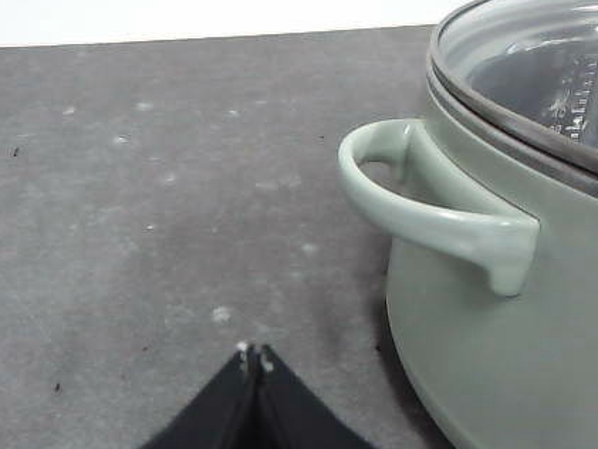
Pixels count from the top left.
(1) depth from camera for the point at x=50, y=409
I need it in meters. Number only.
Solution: 0.274
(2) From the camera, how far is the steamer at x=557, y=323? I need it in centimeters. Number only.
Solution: 17.9
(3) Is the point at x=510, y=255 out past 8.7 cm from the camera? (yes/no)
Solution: yes
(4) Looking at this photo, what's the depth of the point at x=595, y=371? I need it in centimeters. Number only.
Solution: 17.5
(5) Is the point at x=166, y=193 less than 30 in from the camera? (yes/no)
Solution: yes
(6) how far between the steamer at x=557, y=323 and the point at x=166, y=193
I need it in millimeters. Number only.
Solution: 304
